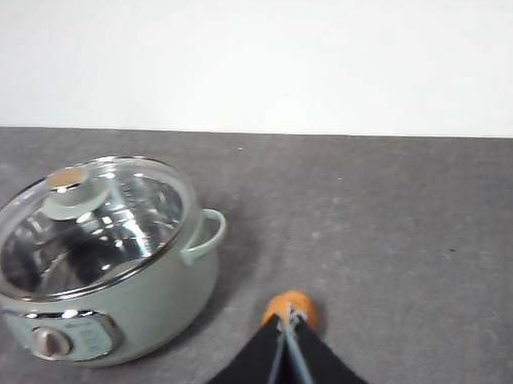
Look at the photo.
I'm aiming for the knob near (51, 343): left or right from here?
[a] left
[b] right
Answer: a
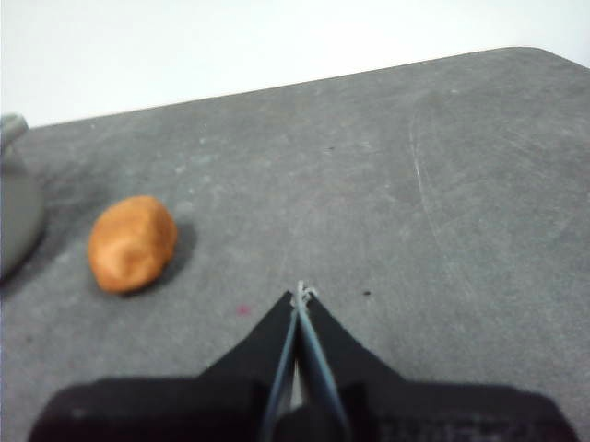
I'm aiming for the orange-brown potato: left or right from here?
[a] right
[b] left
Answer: b
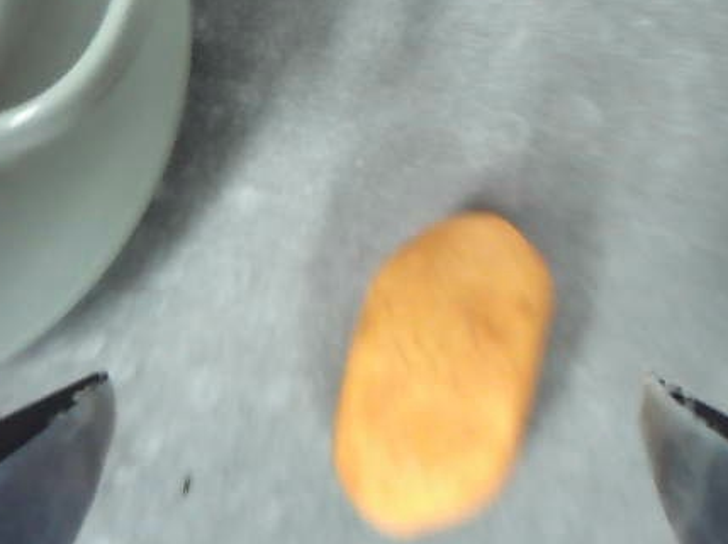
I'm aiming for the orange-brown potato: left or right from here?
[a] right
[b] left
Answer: a
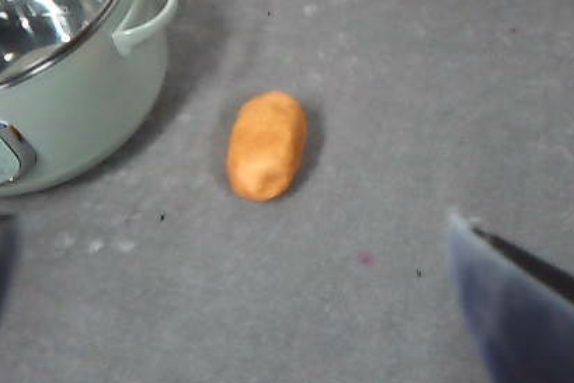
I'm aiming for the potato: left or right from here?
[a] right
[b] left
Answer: a
